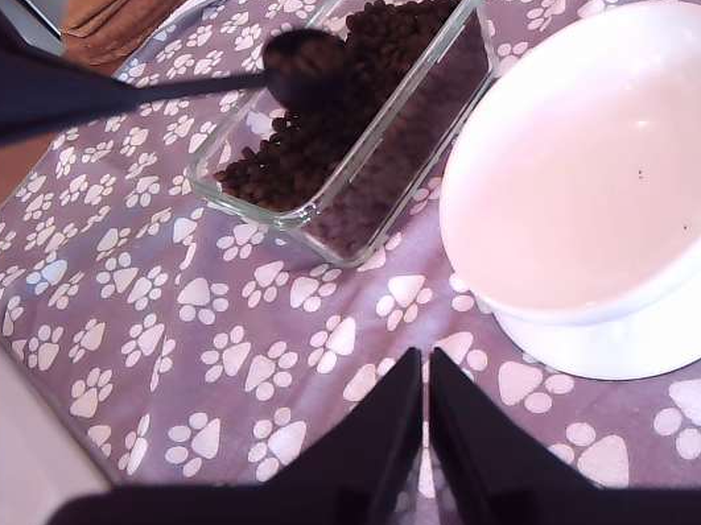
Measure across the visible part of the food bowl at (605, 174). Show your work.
True span: about 14.8 cm
Edges: (592, 376), (618, 8)
Apparent span = sqrt((618 - 592)^2 + (376 - 8)^2) = 369 px
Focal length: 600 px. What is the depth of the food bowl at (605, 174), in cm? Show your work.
Distance = focal length * true span / apparent span = 600 * 14.8 / 369 = 24.1 cm
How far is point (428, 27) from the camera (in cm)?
35.5
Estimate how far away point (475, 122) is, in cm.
26.9
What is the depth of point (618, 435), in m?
0.229
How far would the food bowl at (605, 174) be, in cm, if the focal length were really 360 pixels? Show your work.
Distance = focal length * true span / apparent span = 360 * 14.8 / 369 = 14.4 cm
